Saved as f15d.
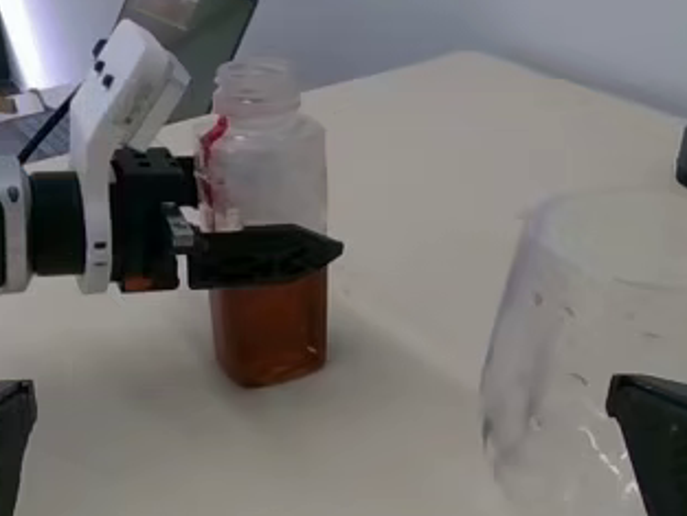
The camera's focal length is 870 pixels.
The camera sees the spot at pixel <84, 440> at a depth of 15.6 inches.
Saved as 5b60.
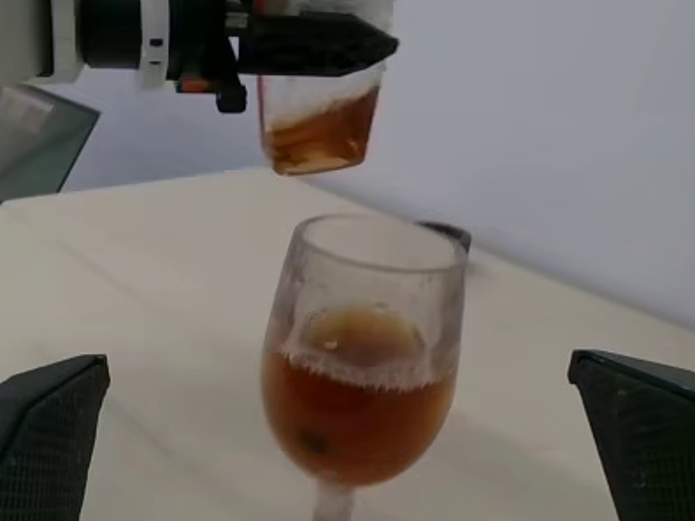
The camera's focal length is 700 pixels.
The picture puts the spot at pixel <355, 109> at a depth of 13.2 inches.
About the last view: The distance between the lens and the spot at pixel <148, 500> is 13.8 inches.
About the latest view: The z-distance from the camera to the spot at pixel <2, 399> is 2.9 inches.
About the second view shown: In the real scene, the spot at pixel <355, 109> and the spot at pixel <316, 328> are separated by 5.8 inches, point to point.
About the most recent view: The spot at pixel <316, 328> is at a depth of 8.7 inches.
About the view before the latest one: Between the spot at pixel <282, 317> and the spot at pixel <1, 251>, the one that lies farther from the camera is the spot at pixel <282, 317>.
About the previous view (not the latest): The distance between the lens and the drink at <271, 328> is 16.2 inches.
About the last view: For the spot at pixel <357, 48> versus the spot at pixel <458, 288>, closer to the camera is the spot at pixel <458, 288>.
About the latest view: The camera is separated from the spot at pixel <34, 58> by 11.1 inches.
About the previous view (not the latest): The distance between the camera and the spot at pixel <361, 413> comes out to 16.6 inches.
